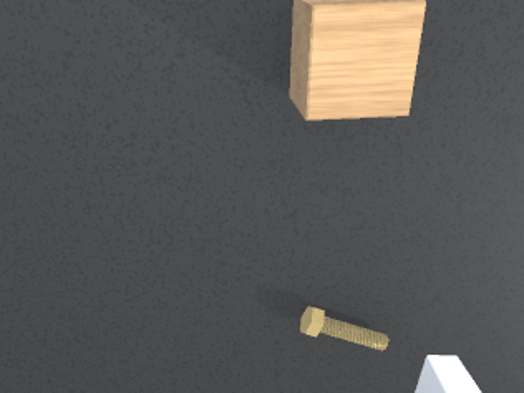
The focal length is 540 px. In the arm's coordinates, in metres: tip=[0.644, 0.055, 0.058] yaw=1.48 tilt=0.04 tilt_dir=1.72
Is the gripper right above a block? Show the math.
Block: pixel (355, 55)
Where the gripper would land: (191, 164)
Offset right in the image ~ 0.047 m
Offset up in the image ~ 0.046 m
Image right, in the arm's axes = (cos(yaw), sin(yaw)) = (cos(1.48), sin(1.48)) = (0.091, 0.996)
Image up, in the arm's axes = (-sin(yaw), cos(yaw)) = (-0.996, 0.091)
Move = offset right * image right + offset up * image up = 0.047 * (0.091, 0.996) + 0.046 * (-0.996, 0.091) = (-0.042, 0.051) m
Goal = tip + move = (0.644, 0.055) + (-0.042, 0.051) = (0.602, 0.106) m
Length of the move = sqrt((-0.042)**2 + 0.051**2) = 0.066 m
Lined up (within 0.02 m)? 0.066 >= 0.02, so no
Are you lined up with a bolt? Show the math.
Bolt: pixel (340, 329)
Where the gripper would land: (191, 164)
Offset right in the image ~ 0.068 m
Offset up in the image ~ -0.073 m
Image right, in the arm's axes = (cos(yaw), sin(yaw)) = (cos(1.48), sin(1.48)) = (0.091, 0.996)
Image up, in the arm's axes = (-sin(yaw), cos(yaw)) = (-0.996, 0.091)
Move = offset right * image right + offset up * image up = 0.068 * (0.091, 0.996) + (-0.073) * (-0.996, 0.091) = (0.079, 0.061) m
Goal = tip + move = (0.644, 0.055) + (0.079, 0.061) = (0.723, 0.116) m
Length of the move = sqrt(0.079**2 + 0.061**2) = 0.100 m
Lined up (within 0.02 m)? 0.100 >= 0.02, so no
